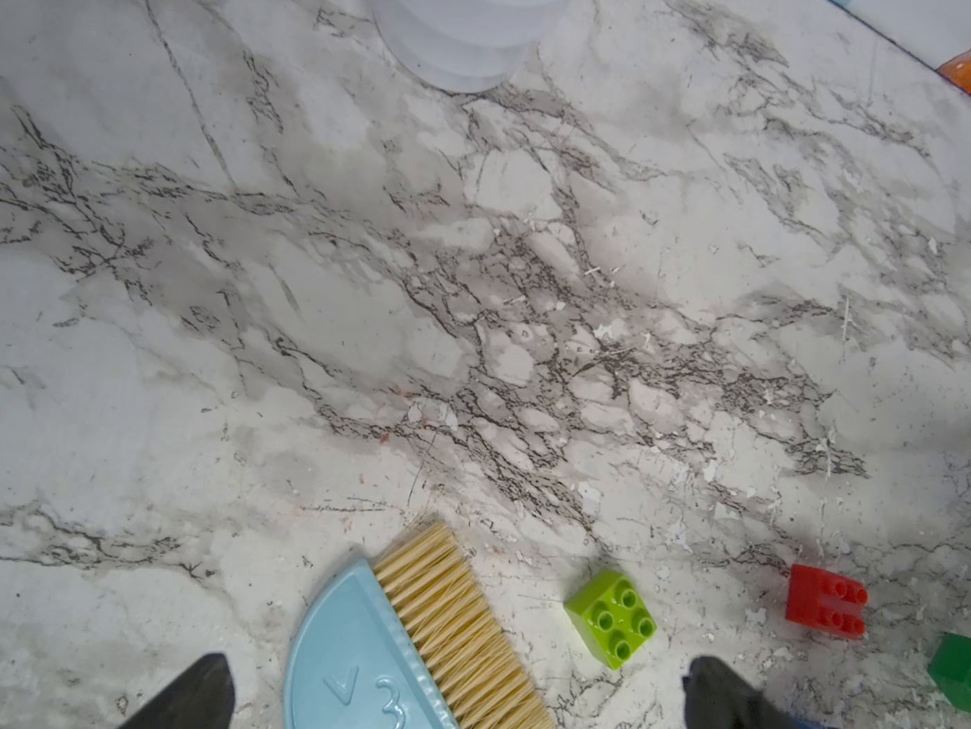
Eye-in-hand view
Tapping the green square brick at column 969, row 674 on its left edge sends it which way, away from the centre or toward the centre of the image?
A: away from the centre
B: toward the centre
A: away from the centre
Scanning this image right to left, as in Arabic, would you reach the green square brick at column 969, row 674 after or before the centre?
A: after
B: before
B: before
